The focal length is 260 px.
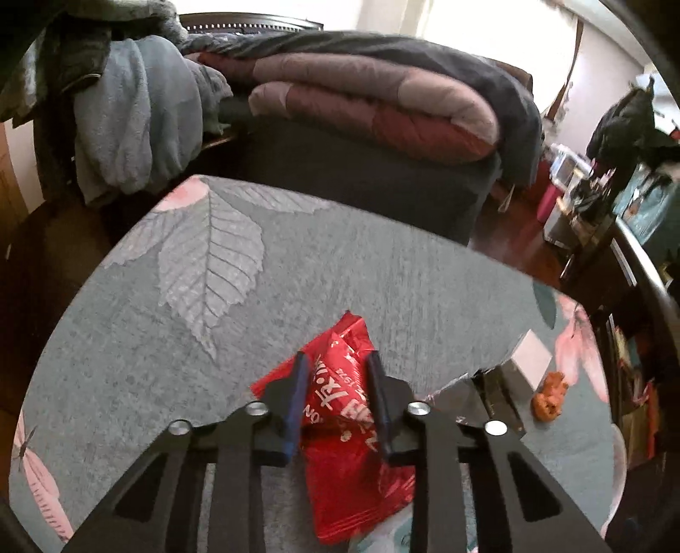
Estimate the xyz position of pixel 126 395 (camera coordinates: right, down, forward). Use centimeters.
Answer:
(-12.7, 6.3, 11.1)

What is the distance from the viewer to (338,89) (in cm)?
39.2

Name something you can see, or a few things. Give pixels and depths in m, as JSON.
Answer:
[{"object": "red snack bag", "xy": [349, 430], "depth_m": 0.092}, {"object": "red wrapper", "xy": [357, 459], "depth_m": 0.086}]

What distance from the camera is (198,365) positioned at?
0.14 meters

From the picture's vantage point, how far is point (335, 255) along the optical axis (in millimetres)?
213

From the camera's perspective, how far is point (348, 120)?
0.40 m

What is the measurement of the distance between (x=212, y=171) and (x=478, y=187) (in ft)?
1.95

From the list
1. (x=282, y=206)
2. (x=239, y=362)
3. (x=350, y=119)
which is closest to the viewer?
(x=239, y=362)

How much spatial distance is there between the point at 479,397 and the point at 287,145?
582mm

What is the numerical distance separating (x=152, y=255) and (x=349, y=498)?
0.722 feet

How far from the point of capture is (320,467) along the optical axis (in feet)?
0.29

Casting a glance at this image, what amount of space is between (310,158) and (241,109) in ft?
0.83

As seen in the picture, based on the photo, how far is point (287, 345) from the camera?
0.16 meters

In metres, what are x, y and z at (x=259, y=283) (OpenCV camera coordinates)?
(-0.055, -0.007, 0.182)

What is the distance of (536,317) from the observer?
21.6 cm

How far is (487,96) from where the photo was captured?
275 mm

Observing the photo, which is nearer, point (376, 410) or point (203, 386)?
point (376, 410)

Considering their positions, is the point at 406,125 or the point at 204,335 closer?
the point at 204,335
